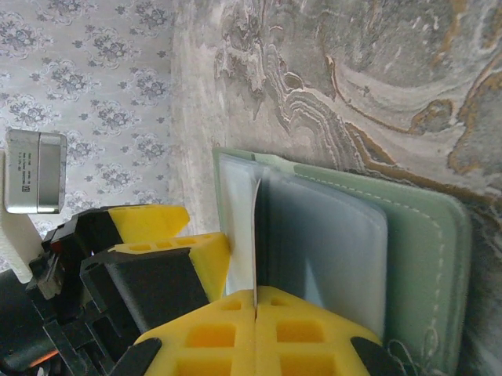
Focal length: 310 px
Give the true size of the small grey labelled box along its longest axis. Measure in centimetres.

It's about 4.1 cm long.

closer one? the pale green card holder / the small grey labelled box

The pale green card holder is nearer.

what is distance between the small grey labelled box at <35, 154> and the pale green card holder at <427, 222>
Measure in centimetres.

About 17.1 cm apart.

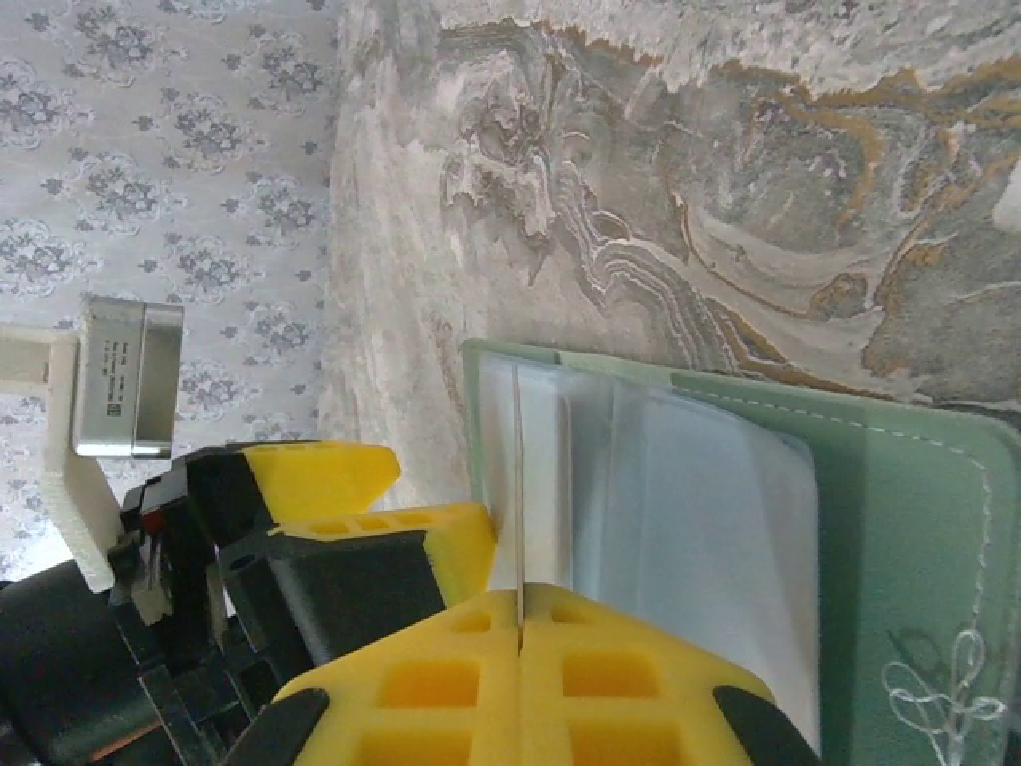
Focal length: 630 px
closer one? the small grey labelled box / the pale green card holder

The pale green card holder is nearer.

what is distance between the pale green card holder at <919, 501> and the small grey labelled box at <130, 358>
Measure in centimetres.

About 17.9 cm apart.

